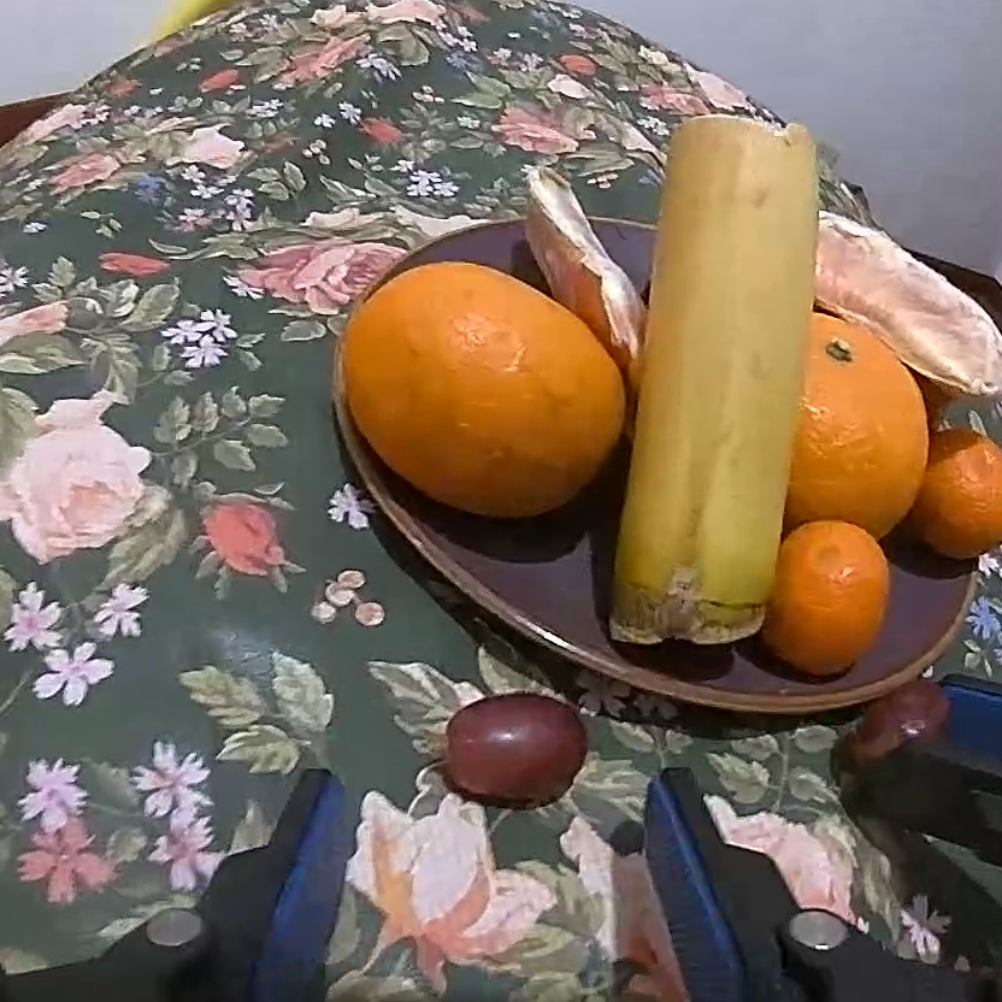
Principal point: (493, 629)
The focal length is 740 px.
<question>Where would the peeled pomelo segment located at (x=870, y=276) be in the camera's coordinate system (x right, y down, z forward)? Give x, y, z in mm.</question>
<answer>[104, -91, 177]</answer>
